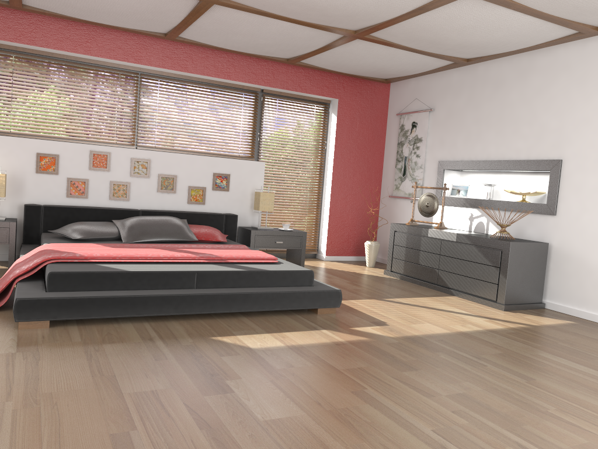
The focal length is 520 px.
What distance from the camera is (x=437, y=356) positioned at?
10.1 ft

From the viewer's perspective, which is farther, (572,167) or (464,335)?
(572,167)

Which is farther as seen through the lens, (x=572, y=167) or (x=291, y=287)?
(x=572, y=167)

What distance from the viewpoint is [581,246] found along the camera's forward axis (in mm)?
4517

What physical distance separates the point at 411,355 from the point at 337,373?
1.99ft

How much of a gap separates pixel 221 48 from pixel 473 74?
109 inches

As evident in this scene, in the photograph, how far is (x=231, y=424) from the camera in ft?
6.59

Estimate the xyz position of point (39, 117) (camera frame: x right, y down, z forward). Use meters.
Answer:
(-2.65, -1.10, 5.29)

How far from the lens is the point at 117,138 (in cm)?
567

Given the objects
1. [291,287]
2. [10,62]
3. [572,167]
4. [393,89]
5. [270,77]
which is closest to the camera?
[291,287]

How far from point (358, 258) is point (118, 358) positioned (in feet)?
15.6

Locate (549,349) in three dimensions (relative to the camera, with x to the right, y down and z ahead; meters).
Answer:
(1.65, 0.82, 3.41)

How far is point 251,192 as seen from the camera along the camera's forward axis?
614cm

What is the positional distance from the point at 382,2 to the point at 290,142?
119 inches

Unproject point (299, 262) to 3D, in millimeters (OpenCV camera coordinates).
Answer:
(10, 447, 6057)

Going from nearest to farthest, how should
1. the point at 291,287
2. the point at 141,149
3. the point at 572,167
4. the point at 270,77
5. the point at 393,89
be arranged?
the point at 291,287, the point at 572,167, the point at 141,149, the point at 270,77, the point at 393,89

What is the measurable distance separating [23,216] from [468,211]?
461 centimetres

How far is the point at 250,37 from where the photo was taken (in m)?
4.96

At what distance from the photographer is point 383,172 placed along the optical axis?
7.09 meters

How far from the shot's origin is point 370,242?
649 cm

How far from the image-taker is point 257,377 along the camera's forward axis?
2.52m

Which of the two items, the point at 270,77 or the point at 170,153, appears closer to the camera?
the point at 170,153

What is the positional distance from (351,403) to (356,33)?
3500 mm
